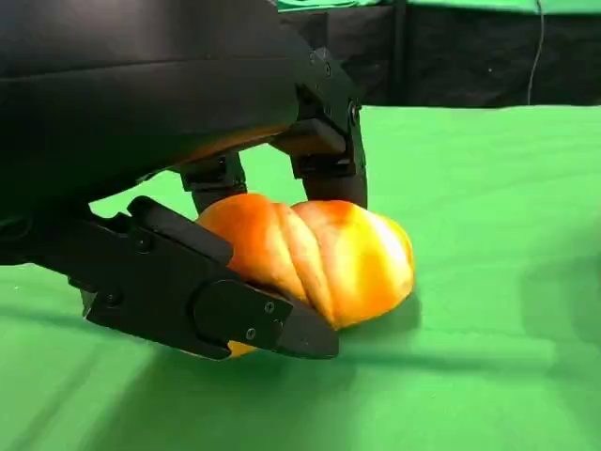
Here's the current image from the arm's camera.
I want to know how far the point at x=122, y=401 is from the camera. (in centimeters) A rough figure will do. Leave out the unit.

14

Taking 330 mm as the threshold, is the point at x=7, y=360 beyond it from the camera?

No.

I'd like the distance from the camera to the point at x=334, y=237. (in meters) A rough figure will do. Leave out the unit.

0.14

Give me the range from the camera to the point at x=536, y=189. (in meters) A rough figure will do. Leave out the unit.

0.25

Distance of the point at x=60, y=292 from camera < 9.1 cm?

No.

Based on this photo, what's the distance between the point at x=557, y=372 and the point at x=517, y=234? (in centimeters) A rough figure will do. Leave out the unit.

9

